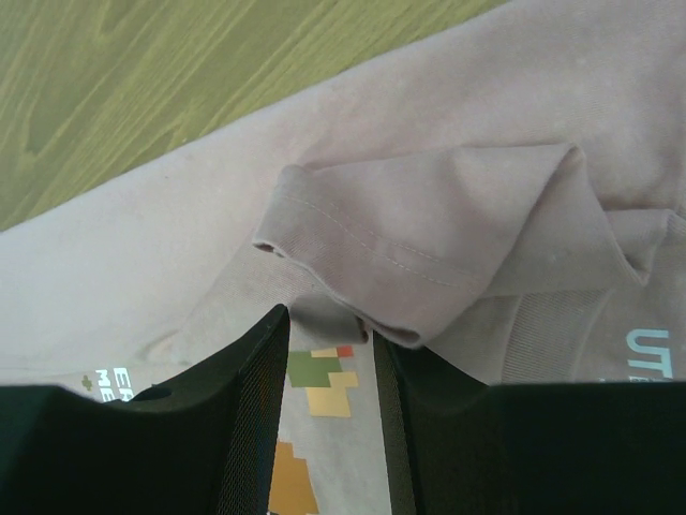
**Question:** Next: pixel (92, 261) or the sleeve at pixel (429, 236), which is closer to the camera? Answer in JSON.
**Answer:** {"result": "sleeve at pixel (429, 236)"}

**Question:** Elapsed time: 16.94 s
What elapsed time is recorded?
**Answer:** The recorded elapsed time is 16.94 s.

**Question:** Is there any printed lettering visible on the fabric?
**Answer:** Yes, there is printed lettering visible on the fabric.

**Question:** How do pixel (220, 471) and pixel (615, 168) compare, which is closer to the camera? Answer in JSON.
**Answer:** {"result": "pixel (220, 471)"}

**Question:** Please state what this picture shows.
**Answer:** The picture shows a pale greyish-pink garment with a printed design lying on a wood-grained surface, with two dark gripper fingers positioned at a folded part of it.

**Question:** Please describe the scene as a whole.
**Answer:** A pale greyish-pink garment is spread over a greenish-brown surface with a wood-grain pattern. Part of the fabric, with a stitched hem, is folded over near the centre, and blocky green, yellow and orange graphics are printed below it. Two dark, ridged gripper fingers extend into view from the bottom of the image.

